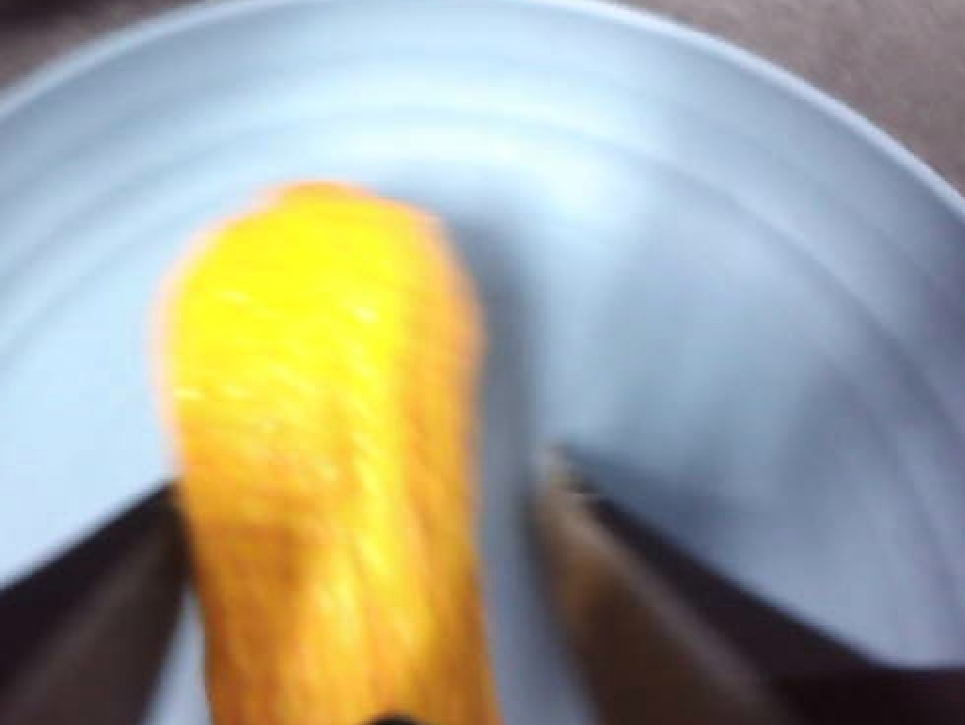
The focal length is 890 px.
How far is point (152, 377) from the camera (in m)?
0.145
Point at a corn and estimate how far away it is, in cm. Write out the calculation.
Location: (321, 483)
Endpoints: (179, 508), (472, 484)
Apparent size = sqrt((472 - 179)^2 + (508 - 484)^2) = 294 px
Physical size ≈ 3.7 cm
Depth = focal length * physical size / apparent size = 890 * 3.7 / 294 = 11.2 cm
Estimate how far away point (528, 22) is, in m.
0.135
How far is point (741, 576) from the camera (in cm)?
13.1
